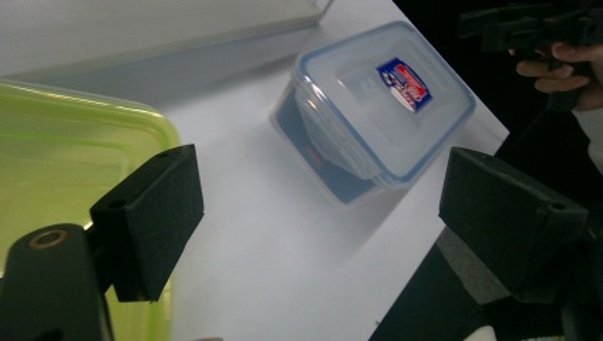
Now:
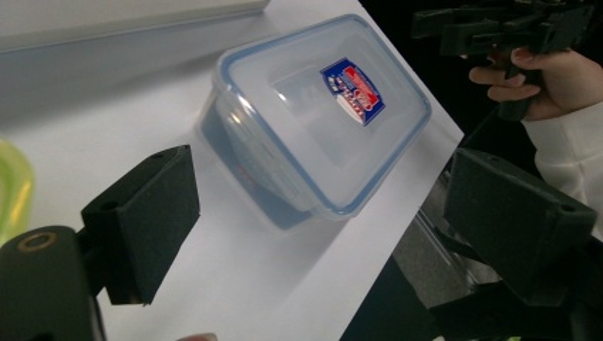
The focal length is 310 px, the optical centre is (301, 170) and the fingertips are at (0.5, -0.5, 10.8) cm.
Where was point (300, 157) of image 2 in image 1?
[364, 135]
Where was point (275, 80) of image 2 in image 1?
[341, 74]
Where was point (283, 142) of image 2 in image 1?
[350, 123]
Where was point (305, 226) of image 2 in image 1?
[366, 197]
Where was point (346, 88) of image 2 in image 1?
[398, 82]
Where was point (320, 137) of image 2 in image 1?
[379, 120]
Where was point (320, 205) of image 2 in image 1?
[381, 174]
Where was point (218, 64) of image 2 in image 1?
[296, 62]
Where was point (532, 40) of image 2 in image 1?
[570, 35]
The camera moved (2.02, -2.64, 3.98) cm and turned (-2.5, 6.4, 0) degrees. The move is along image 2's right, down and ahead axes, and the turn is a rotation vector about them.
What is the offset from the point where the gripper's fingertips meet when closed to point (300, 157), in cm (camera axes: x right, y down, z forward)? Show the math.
Same point in image 1: (364, 135)
Lens distortion: small
Corrected for the turn = (364, 135) rotated by (2.5, -6.4, 0) degrees = (329, 122)
Disparity in y = 122 − 157 = -35 px
Pixels from centre = 122 − 170 = -48 px
Depth = (focal length × move down − pixels from centre × move ahead) ÷ disparity = (310 × (-2.64) − (-48) × 3.98) ÷ (-35) = (-818.4 − (-191.04)) ÷ (-35) = -627.36 ÷ (-35) = 17.9 cm
Right of the camera = (x − centre x) × depth ÷ focal length = (300 − 301) × 17.9 ÷ 310 = -0.1 cm
Down from the camera = (y − centre y) × depth ÷ focal length = (157 − 170) × 17.9 ÷ 310 = -0.8 cm
Offset = (right, down, depth) − fingertips = (-0.1, -0.8, 17.9) − (0.5, -0.5, 10.8) = (-0.6, -0.3, 7.1) cm
Between the fingers? no
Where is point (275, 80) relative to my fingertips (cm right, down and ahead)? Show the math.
Same point in image 1: (341, 74)
Lens distortion: small
Corrected for the turn = (341, 74) rotated by (2.5, -6.4, 0) degrees = (306, 60)
Disparity in x = 306 − 275 = 31 px
Pixels from centre = 306 − 301 = 5 px
Depth = (focal length × move right − pixels from centre × move ahead) ÷ disparity = (310 × 2.02 − 5 × 3.98) ÷ 31 = (626.2 − 19.9) ÷ 31 = 606.3 ÷ 31 = 19.6 cm
Right of the camera = (x − centre x) × depth ÷ focal length = (275 − 301) × 19.6 ÷ 310 = -1.6 cm
Down from the camera = (y − centre y) × depth ÷ focal length = (80 − 170) × 19.6 ÷ 310 = -5.7 cm
Offset = (right, down, depth) − fingertips = (-1.6, -5.7, 19.6) − (0.5, -0.5, 10.8) = (-2.1, -5.2, 8.8) cm
Between the fingers? no
